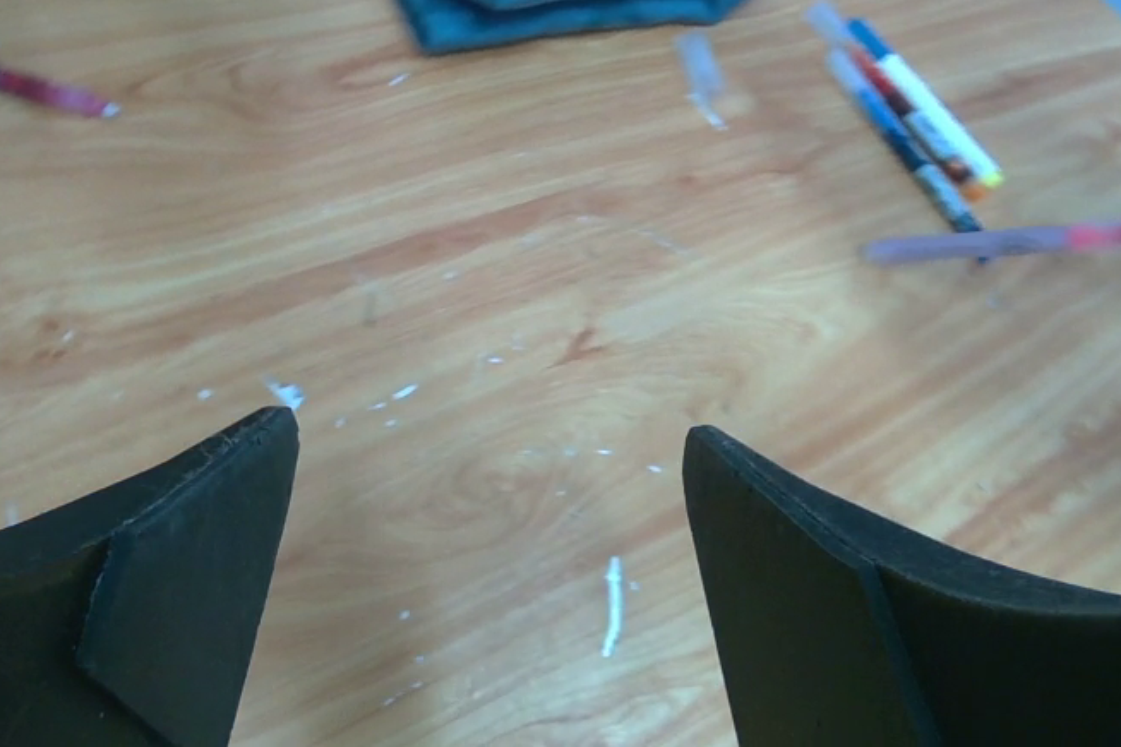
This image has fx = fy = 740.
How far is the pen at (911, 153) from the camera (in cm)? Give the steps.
Actual size ~ 12.5 cm
Opposite edges: (832, 52), (971, 230)
Apparent size = sqrt((971 - 832)**2 + (230 - 52)**2) = 226 px
Distance from the camera = focal length * actual size / apparent size = 740 * 12.5 / 226 = 40.9 cm
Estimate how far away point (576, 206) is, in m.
0.330
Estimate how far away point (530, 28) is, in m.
0.351
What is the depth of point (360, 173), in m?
0.311
